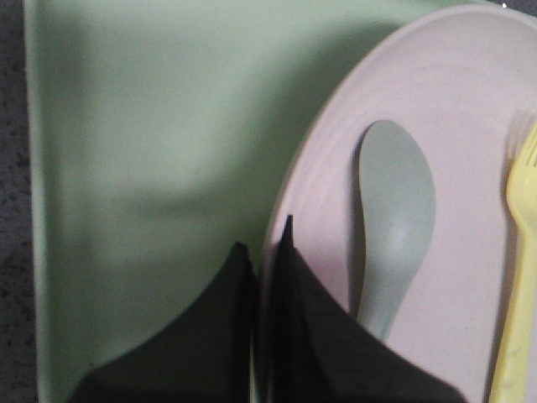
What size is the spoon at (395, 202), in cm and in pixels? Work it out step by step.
Actual span ≈ 8.2 cm
Opposite edges: (395, 315), (396, 123)
Apparent span = √((396 − 395)² + (315 − 123)²) = 192 px
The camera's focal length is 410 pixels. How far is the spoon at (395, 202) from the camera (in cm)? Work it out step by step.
Distance = focal length × actual span ÷ apparent span = 410 × 8.2 ÷ 192 = 17.5 cm
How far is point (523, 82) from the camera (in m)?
0.20
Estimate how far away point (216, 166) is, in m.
0.15
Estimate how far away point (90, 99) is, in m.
0.13
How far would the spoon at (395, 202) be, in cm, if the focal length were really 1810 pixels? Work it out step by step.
Distance = focal length × actual span ÷ apparent span = 1810 × 8.2 ÷ 192 = 77.3 cm
